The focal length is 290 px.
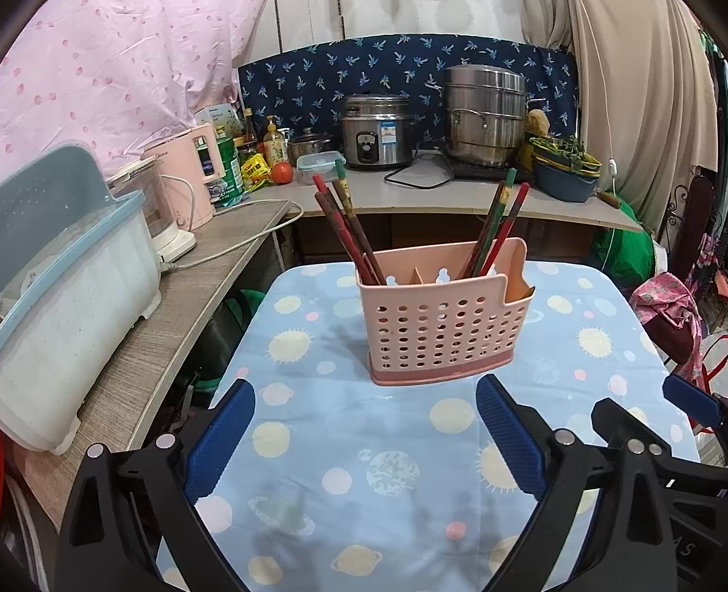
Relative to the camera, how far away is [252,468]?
25.8cm

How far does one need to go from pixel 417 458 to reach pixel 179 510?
10.41 inches

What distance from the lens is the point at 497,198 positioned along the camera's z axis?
0.859ft

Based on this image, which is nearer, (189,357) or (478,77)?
(189,357)

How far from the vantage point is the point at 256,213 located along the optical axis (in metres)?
0.641

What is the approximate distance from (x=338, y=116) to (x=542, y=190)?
0.848m

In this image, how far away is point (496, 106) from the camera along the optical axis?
0.640 meters

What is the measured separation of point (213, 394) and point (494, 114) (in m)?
1.019

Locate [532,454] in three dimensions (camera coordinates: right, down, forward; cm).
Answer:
(4.8, 4.6, 6.3)

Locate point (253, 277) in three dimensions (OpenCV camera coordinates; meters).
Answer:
(-0.317, -0.054, 0.785)

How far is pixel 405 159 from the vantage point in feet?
2.974

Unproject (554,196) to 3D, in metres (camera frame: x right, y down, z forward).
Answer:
(0.579, -0.301, 0.701)

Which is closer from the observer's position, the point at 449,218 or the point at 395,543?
the point at 395,543

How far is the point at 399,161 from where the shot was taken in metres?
0.893

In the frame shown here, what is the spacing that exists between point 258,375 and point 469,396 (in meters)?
0.270

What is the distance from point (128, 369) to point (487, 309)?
44.9 cm

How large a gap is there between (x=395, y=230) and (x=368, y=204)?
0.146 m

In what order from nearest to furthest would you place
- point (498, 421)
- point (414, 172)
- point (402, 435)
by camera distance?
point (498, 421) < point (402, 435) < point (414, 172)

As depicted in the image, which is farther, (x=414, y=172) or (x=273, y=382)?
(x=414, y=172)

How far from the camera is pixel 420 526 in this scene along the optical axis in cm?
20.1

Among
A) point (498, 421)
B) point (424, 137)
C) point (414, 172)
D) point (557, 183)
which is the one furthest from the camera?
point (424, 137)

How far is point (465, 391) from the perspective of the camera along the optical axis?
1.026 feet

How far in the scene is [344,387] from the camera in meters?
0.337
